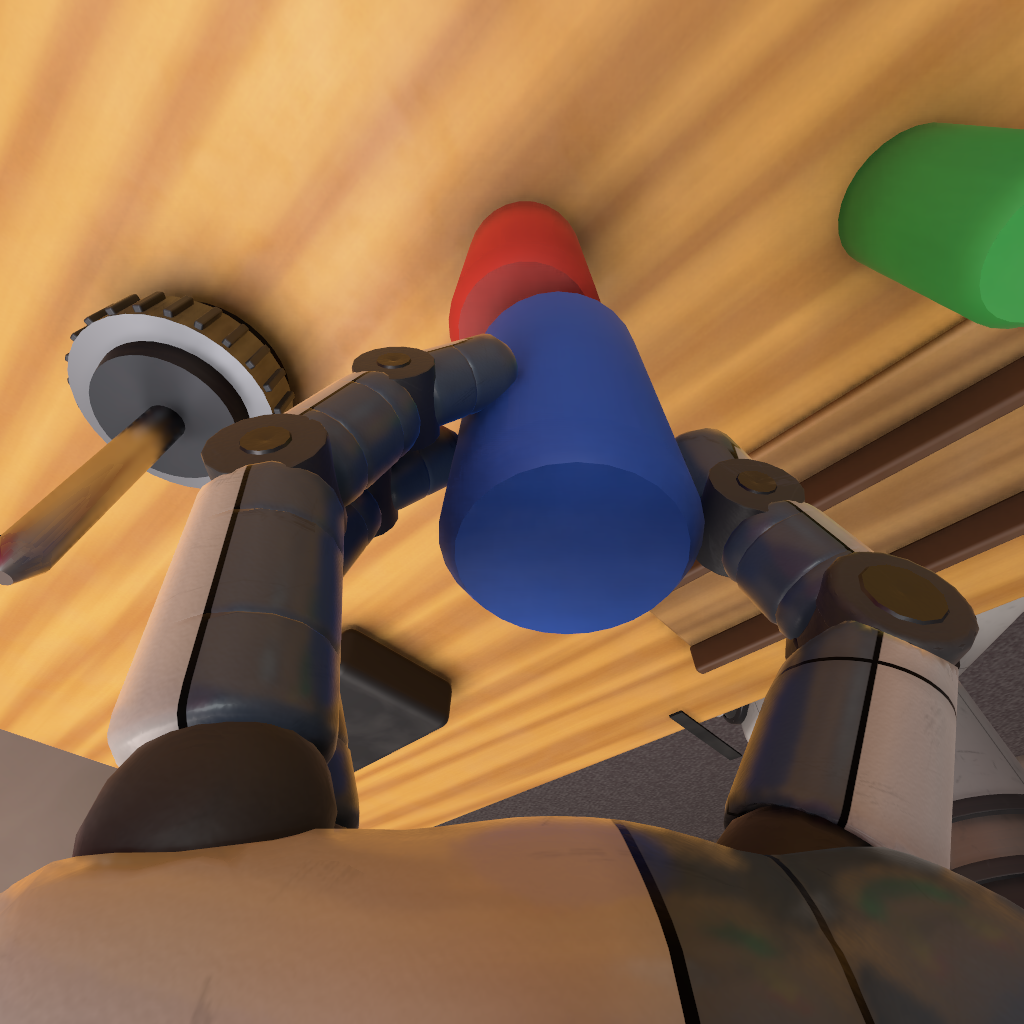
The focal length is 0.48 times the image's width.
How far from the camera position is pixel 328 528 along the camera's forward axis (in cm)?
6.9

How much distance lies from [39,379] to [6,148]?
0.119 metres

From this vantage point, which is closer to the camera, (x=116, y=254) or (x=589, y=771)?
(x=116, y=254)

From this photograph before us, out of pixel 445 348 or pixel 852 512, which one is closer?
pixel 445 348

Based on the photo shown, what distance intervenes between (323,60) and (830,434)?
1.013 feet

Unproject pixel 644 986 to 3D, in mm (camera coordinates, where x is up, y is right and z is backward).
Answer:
(-23, 7, -26)

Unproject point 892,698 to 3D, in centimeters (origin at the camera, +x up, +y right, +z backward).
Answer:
(-2.5, 5.0, -6.9)

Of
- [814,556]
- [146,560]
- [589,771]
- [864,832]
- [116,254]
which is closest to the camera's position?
[864,832]

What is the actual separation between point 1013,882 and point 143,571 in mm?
875

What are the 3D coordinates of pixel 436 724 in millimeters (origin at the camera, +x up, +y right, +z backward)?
(-183, -65, -446)

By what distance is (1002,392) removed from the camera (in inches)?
10.46

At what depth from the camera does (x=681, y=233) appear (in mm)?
244

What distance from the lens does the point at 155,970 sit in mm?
27

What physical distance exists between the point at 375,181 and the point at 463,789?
0.625 metres

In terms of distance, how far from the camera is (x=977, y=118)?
216 millimetres

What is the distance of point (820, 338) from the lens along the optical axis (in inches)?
10.82

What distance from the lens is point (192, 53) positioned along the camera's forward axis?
8.13 inches

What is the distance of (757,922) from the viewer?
0.030m

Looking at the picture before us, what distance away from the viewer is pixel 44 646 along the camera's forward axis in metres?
0.458

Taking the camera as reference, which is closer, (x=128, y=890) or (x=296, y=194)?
(x=128, y=890)

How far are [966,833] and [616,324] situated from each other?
750 mm

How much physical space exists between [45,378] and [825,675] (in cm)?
39.5

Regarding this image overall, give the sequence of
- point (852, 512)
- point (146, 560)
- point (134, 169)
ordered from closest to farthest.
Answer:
point (134, 169) → point (852, 512) → point (146, 560)
